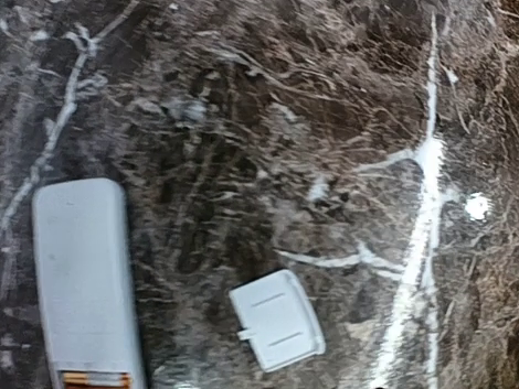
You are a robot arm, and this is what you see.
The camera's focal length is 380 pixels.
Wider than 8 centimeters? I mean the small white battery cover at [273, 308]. nope
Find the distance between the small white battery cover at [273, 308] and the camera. ~19 centimeters
